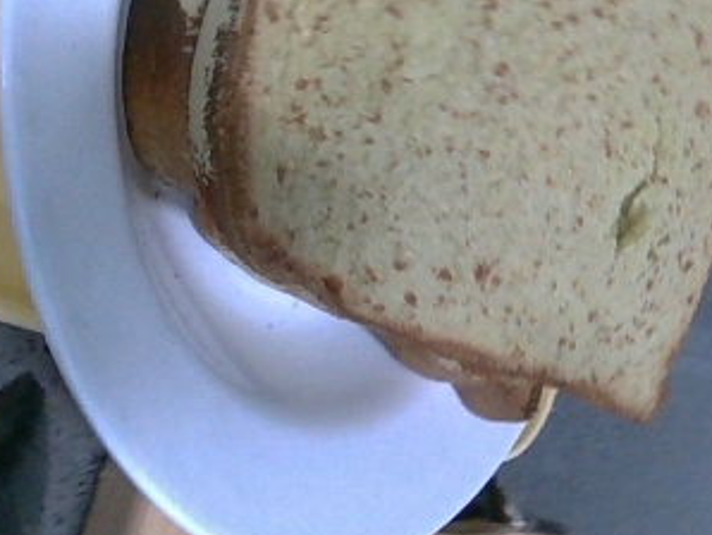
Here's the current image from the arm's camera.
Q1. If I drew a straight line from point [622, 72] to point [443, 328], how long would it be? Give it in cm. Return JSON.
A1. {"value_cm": 6.3}

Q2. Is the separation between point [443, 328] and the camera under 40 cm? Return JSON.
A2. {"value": true}

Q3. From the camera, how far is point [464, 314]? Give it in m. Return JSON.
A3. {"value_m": 0.175}

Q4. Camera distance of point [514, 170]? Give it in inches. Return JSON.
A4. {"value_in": 6.9}

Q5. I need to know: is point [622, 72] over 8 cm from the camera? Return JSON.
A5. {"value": true}

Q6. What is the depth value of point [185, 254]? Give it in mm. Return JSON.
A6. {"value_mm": 181}

